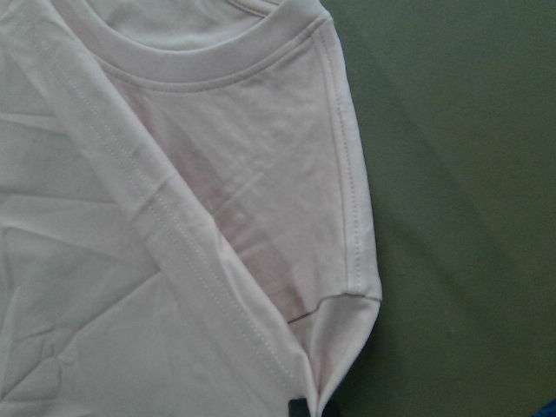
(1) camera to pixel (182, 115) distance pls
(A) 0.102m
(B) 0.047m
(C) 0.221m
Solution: (C) 0.221m
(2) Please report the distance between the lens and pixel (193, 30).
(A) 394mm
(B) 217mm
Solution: (B) 217mm
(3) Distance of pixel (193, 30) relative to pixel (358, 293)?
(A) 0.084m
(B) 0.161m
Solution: (B) 0.161m
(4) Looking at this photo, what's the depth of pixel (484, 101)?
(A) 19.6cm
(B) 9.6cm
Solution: (A) 19.6cm
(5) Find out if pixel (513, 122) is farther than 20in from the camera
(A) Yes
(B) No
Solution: (B) No
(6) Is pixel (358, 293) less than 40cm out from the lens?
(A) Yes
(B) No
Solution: (A) Yes
